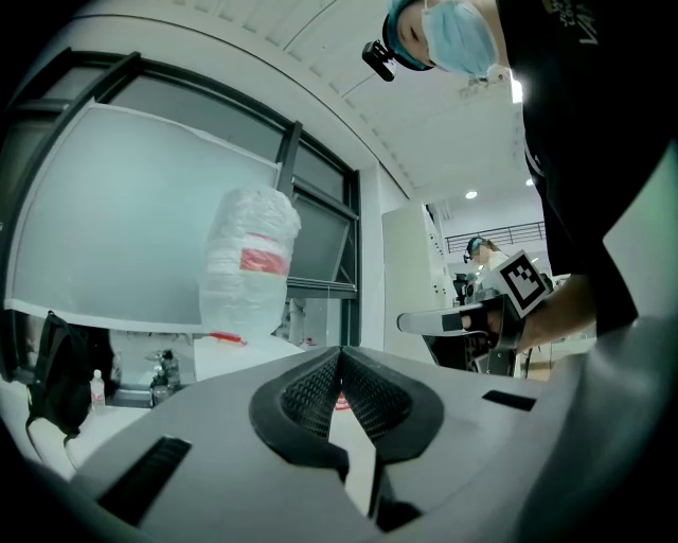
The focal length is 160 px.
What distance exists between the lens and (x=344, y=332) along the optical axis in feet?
5.506

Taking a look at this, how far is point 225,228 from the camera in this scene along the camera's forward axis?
371 millimetres

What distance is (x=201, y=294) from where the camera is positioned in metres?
0.359

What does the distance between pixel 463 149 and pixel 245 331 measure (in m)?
3.135

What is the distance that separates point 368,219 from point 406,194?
138.3cm

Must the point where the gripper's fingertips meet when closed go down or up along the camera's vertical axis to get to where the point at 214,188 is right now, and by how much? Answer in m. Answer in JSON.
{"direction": "up", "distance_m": 0.582}

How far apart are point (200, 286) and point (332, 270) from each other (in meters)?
1.352

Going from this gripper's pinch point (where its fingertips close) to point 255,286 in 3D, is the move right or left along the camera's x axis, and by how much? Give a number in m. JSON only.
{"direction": "left", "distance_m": 0.228}

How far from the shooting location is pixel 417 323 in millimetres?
177

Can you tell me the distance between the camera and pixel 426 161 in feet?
6.787

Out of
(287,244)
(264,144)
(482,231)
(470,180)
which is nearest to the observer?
(287,244)

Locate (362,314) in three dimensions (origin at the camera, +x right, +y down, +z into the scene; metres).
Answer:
(0.242, 0.458, 1.608)

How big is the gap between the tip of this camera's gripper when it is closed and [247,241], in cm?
39.6

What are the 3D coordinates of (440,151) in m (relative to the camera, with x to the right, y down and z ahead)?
(1.496, -1.773, 1.813)

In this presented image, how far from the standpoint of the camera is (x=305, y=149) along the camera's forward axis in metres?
1.514

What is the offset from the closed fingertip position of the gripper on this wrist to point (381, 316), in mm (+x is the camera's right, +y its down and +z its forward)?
(397, 390, 1354)

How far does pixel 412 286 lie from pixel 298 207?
123.9 cm

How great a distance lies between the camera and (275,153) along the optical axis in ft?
3.961

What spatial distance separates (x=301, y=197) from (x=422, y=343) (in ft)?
5.326

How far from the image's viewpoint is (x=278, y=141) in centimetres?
122.5

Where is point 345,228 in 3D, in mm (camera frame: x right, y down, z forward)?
(76, -491, 1840)

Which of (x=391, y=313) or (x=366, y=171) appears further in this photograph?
(x=366, y=171)

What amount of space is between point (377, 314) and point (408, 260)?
1.940 ft

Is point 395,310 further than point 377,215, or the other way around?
point 377,215

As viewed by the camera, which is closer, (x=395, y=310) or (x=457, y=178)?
(x=395, y=310)

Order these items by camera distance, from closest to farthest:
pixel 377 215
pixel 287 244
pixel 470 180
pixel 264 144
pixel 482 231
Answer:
pixel 287 244 → pixel 264 144 → pixel 377 215 → pixel 470 180 → pixel 482 231

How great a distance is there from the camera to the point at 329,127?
134.3 centimetres
